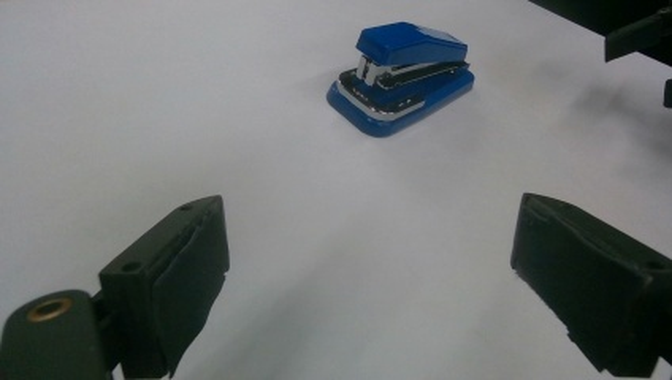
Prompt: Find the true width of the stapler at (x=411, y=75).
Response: 10.2 centimetres

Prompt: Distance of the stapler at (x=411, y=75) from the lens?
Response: 24.1 centimetres

